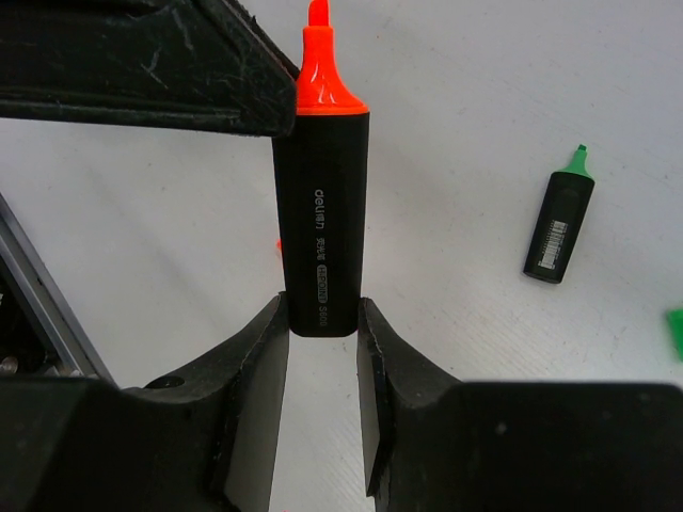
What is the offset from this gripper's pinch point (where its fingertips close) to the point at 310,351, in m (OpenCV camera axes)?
(-0.017, 0.048, 0.153)

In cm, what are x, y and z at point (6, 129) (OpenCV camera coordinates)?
(-38.5, -15.3, 47.5)

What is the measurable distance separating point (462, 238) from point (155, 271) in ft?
0.84

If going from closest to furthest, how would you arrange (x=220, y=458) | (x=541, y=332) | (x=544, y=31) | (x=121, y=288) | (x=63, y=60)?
(x=220, y=458)
(x=63, y=60)
(x=541, y=332)
(x=544, y=31)
(x=121, y=288)

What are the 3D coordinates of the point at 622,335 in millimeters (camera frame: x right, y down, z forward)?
(172, 45, 254)

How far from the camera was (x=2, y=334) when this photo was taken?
14.67 inches

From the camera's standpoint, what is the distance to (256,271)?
0.33 meters

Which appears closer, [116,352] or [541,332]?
[541,332]

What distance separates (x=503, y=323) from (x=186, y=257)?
10.11 inches

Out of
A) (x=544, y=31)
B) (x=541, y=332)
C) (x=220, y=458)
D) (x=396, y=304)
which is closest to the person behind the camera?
(x=220, y=458)

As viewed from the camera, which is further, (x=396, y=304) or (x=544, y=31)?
(x=544, y=31)

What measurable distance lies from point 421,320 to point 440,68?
211 millimetres

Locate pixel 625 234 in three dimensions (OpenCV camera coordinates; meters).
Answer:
(0.186, -0.018, 0.271)

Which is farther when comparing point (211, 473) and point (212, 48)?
point (212, 48)

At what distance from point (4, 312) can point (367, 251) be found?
0.34m

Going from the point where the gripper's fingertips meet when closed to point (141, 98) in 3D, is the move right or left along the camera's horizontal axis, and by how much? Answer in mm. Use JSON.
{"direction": "left", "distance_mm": 35}

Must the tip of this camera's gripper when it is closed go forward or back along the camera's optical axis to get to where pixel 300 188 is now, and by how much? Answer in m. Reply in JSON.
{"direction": "back", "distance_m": 0.032}

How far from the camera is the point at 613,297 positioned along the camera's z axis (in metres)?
0.26

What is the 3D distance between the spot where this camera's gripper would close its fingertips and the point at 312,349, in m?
0.16

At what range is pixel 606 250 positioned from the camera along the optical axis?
10.66 inches

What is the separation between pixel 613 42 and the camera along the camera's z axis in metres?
0.31

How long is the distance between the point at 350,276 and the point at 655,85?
0.30m

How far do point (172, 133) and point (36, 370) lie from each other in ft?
0.80

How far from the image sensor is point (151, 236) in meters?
0.37

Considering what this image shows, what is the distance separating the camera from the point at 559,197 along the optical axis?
27.5cm

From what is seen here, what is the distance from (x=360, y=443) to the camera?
275mm

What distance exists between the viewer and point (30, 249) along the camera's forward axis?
1.352ft
